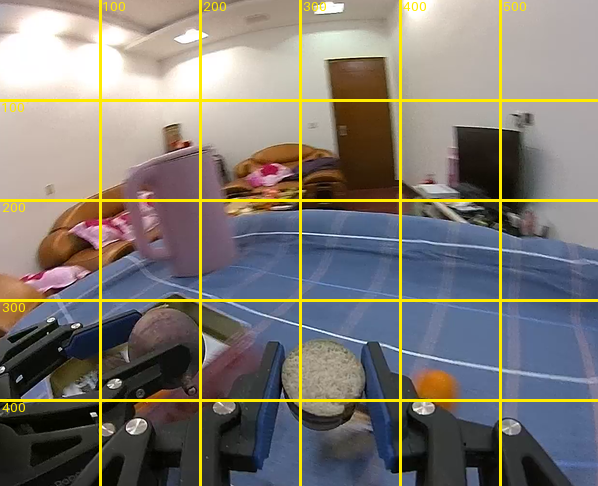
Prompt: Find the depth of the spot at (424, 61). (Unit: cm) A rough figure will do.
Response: 250

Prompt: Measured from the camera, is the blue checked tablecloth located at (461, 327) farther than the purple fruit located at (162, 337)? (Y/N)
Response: Y

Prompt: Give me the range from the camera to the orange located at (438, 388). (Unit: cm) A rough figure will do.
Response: 18

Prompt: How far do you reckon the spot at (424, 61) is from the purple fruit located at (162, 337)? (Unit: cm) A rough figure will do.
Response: 337

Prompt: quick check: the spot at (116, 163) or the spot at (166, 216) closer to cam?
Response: spot at (166, 216)

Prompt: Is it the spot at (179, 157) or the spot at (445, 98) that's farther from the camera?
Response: spot at (445, 98)

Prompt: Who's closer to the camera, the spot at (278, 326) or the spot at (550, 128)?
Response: spot at (278, 326)

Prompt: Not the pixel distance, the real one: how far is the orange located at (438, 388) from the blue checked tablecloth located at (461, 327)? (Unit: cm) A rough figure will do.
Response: 12

